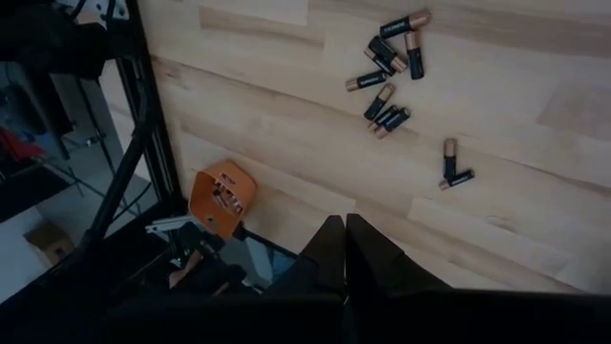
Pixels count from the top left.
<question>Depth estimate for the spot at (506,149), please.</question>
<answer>33.4 cm</answer>
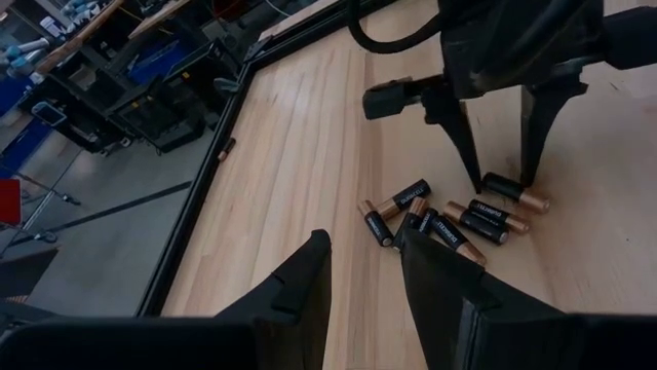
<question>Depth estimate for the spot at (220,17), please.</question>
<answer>332.3 cm</answer>
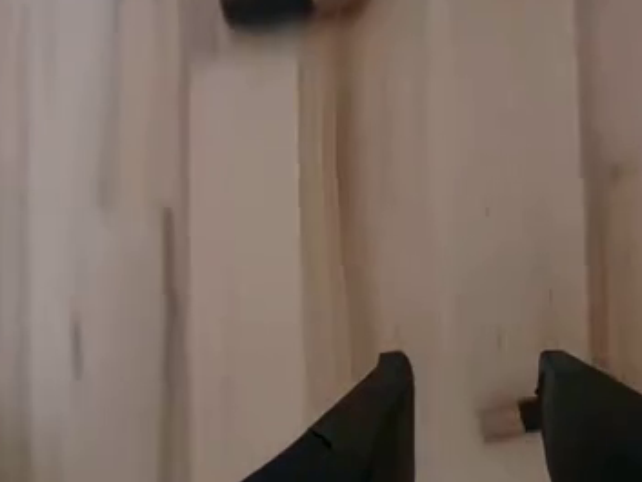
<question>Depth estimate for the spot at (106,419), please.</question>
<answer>22.6 cm</answer>
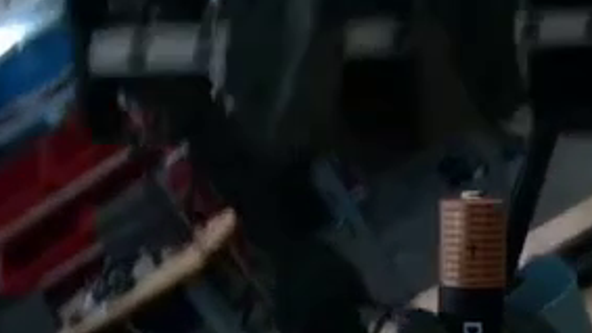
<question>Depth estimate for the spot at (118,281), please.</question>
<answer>275.5 cm</answer>
